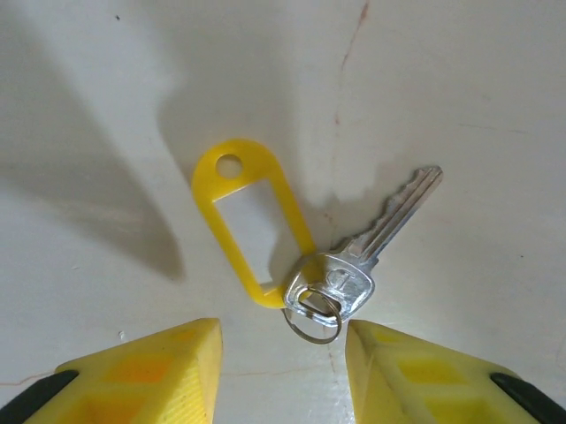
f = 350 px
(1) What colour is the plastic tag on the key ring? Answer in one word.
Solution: Yellow
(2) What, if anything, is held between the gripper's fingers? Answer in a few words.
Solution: Nothing, the gripper is empty.
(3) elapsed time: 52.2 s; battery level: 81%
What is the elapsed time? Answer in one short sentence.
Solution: The elapsed time is 52.2 s.
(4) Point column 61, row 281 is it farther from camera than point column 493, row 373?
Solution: Yes.
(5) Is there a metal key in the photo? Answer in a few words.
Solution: Yes, there is one.
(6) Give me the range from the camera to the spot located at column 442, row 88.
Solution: The spot located at column 442, row 88 sits about 0.082 m away.
